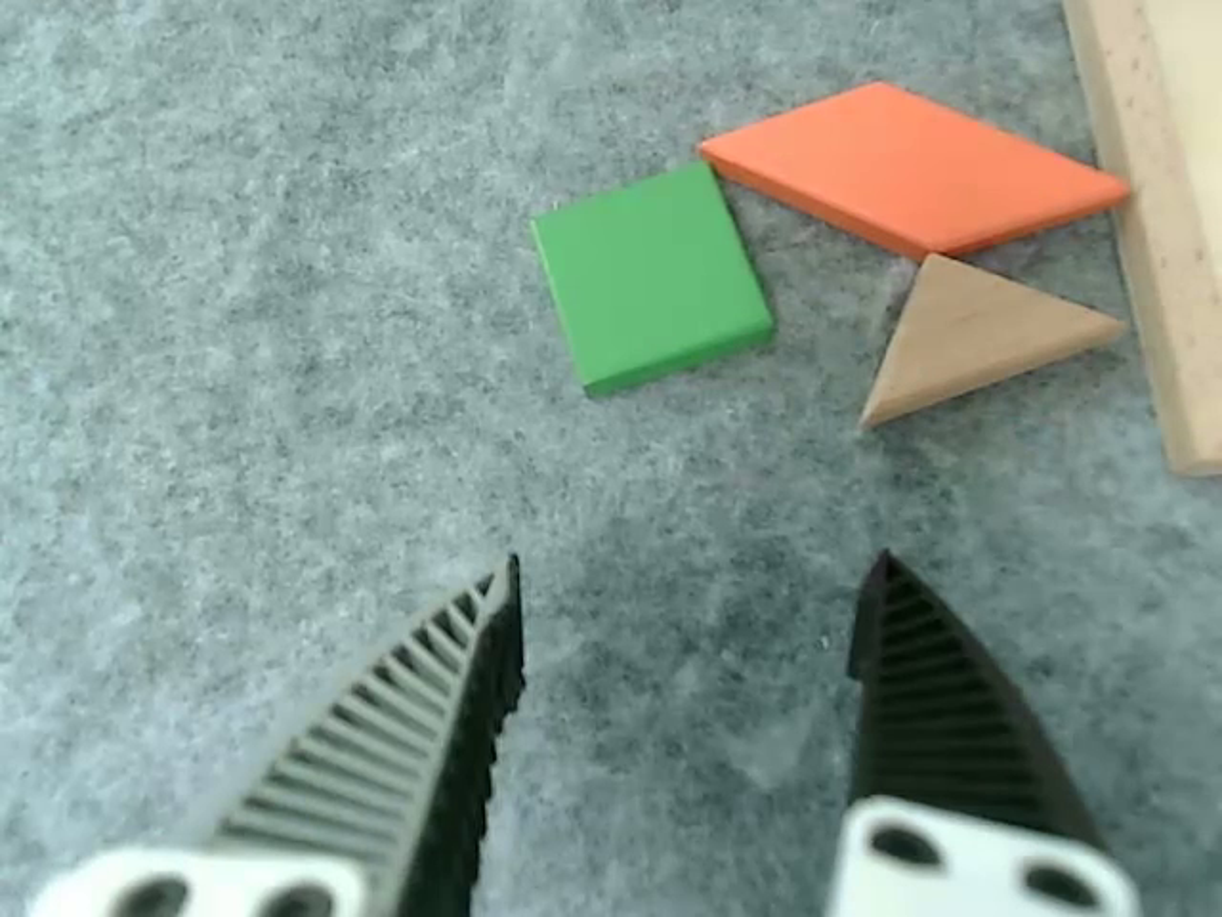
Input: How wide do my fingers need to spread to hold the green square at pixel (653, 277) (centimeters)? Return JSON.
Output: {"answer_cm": 3.2}
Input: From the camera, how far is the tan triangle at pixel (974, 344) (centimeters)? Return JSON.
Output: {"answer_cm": 13.7}
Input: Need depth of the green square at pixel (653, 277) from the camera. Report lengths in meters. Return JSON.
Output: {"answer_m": 0.143}
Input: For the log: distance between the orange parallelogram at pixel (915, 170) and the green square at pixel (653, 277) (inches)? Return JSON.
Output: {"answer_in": 1.9}
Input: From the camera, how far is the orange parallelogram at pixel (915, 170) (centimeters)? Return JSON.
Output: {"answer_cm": 14.6}
